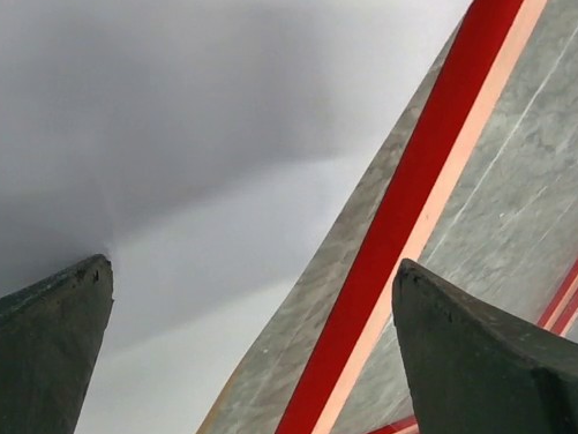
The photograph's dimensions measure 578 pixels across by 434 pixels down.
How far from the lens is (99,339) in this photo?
0.461 ft

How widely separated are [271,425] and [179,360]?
3.96 inches

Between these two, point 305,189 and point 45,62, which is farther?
point 305,189

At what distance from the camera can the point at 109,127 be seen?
12.7 cm

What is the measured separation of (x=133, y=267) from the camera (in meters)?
0.16

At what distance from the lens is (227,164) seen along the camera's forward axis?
6.20 inches

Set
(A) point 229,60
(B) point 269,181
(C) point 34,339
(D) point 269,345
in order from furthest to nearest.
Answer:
(D) point 269,345 → (B) point 269,181 → (A) point 229,60 → (C) point 34,339

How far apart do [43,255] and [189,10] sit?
3.03 inches

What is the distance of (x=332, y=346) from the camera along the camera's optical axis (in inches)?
9.74

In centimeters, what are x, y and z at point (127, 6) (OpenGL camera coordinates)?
(-3.8, 5.0, -11.5)

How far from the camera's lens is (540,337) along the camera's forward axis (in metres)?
0.09

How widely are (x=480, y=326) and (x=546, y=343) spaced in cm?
1.1

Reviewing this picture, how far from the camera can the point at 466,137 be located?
8.06 inches

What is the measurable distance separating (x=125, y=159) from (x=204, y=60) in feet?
0.11

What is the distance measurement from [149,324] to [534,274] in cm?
33.6

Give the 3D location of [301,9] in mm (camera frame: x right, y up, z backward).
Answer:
(4, 61, -144)

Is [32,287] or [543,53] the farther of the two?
[543,53]

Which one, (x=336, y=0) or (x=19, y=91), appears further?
(x=336, y=0)

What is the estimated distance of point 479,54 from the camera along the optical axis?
19.2 centimetres

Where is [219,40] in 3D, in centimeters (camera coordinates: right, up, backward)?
(-1.9, 4.8, -13.4)

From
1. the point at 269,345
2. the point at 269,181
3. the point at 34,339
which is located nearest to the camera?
the point at 34,339

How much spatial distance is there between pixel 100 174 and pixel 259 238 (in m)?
0.07

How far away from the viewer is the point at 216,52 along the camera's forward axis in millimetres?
135
